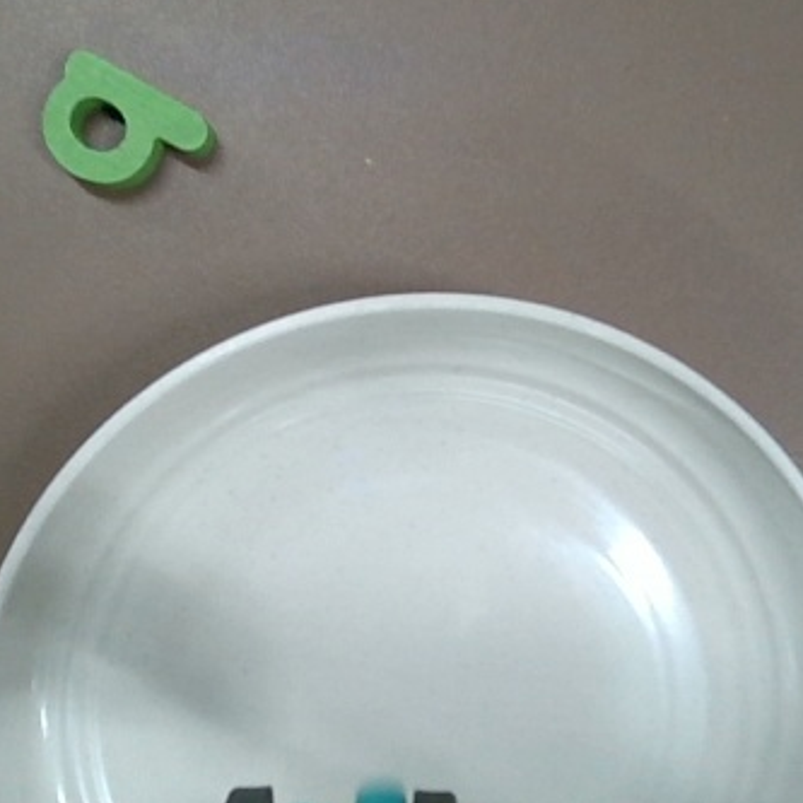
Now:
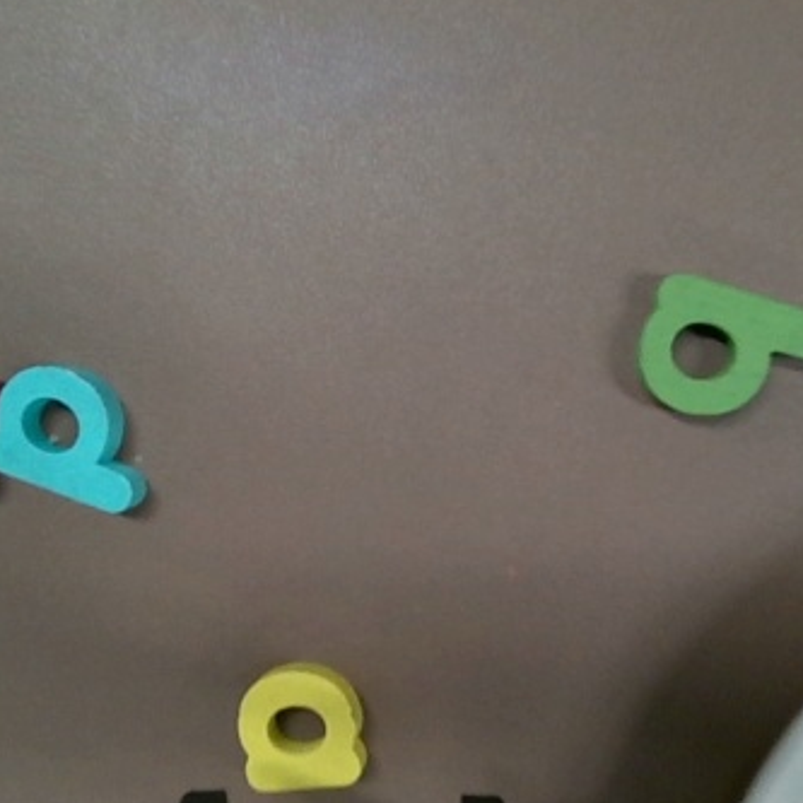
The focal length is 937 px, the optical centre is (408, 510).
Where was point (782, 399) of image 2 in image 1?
[173, 189]
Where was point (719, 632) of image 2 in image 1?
[95, 388]
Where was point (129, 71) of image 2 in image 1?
out of view
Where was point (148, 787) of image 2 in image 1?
out of view
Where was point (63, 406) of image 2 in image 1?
out of view
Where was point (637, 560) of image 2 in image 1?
[32, 309]
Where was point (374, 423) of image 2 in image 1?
out of view
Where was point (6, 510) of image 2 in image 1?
out of view
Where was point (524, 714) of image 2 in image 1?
out of view
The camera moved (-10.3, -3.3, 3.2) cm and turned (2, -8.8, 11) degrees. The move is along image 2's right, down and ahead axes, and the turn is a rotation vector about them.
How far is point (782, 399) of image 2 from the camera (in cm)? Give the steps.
Same point in image 1: (173, 189)
Lens distortion: small
With the camera's turn undone = (173, 189) rotated by (-2, 8.8, -11) degrees = (271, 269)
Disparity in x = 271 - 782 = -511 px
Pixels from centre = 271 - 408 = -137 px
Depth = (focal length * move right - pixels from centre * move ahead) / disparity = (937 * (-10.3) - (-137) * 3.2) / (-511) = (-9651.1 - (-438.4)) / (-511) = -9212.7 / (-511) = 18.0 cm
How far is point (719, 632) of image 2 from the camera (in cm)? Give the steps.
Same point in image 1: (95, 388)
Lens distortion: small
With the camera's turn undone = (95, 388) rotated by (-2, 8.8, -11) degrees = (235, 471)
Disparity in x = 235 - 719 = -484 px
Pixels from centre = 235 - 408 = -173 px
Depth = (focal length * move right - pixels from centre * move ahead) / disparity = (937 * (-10.3) - (-173) * 3.2) / (-484) = (-9651.1 - (-553.6)) / (-484) = -9097.5 / (-484) = 18.8 cm
